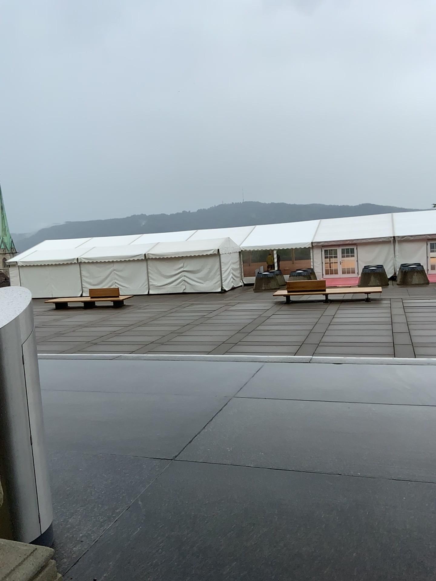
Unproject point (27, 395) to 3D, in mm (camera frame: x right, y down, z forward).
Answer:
(-879, 487, 2223)

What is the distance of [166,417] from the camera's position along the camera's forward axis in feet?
13.2

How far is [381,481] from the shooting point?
2812 mm

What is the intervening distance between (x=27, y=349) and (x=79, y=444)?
5.27ft

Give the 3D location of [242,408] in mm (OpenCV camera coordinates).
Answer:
(206, 1027, 4156)

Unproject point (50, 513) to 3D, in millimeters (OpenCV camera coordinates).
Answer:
(-827, 1098, 2375)

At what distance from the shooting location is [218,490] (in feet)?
9.22

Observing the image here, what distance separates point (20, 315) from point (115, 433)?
6.03 ft

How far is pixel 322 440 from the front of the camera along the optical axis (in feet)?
11.3

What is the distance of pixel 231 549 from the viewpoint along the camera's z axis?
226 centimetres

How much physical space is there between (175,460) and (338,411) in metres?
1.50

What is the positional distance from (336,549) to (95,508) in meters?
1.31

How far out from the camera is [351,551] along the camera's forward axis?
86.3 inches

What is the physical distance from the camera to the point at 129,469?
10.3 feet

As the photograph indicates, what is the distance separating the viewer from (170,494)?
279 centimetres

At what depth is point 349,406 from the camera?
4.10 meters
